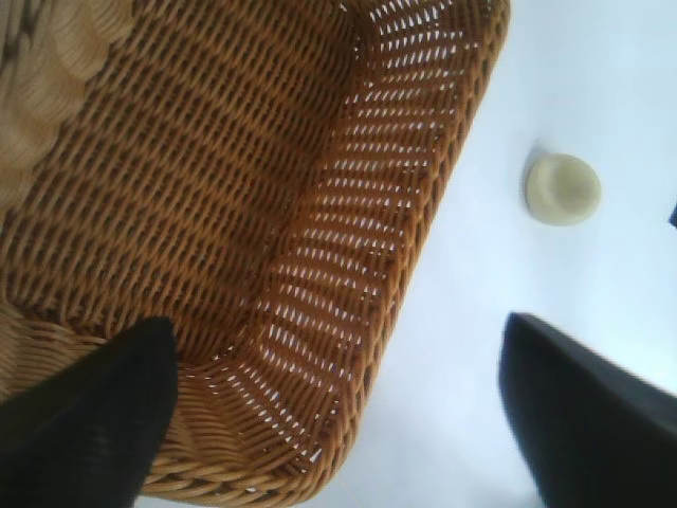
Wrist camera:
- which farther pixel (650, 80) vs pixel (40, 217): Pixel (650, 80)
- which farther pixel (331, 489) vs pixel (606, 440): Pixel (331, 489)
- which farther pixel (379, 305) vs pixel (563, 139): Pixel (563, 139)
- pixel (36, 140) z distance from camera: 21.1 cm
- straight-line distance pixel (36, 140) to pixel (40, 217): 3.5 cm
